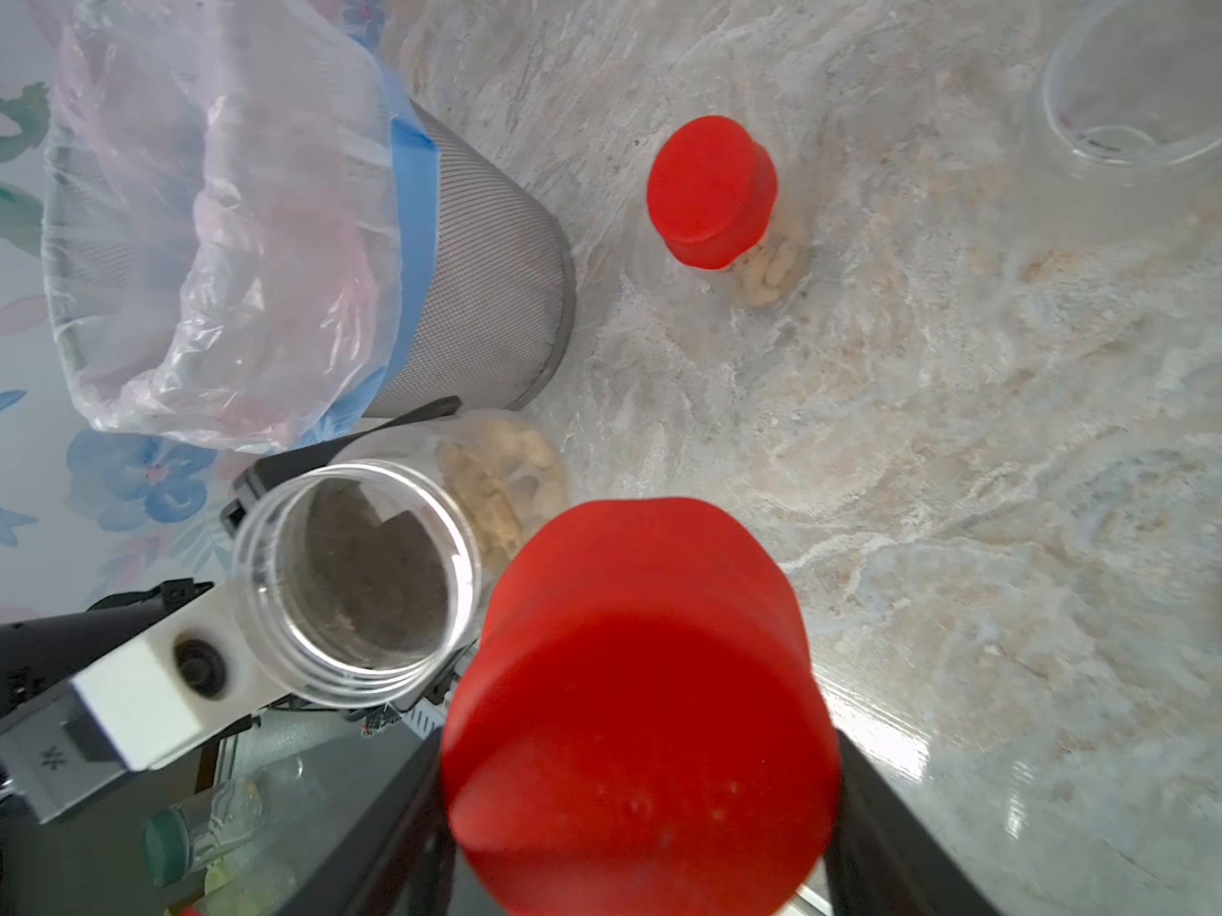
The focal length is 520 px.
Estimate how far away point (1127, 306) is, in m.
0.291
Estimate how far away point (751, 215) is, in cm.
27.8
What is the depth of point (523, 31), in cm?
51.9
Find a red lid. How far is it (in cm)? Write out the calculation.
Position in the image: (713, 177)
Endpoints: (664, 146), (758, 241)
Span in pixels = sqrt((758 - 664)^2 + (241 - 146)^2) = 134 px
Real span ≈ 7.3 cm
Distance from the camera = focal length * real span / span in pixels = 520 * 7.3 / 134 = 28.3 cm
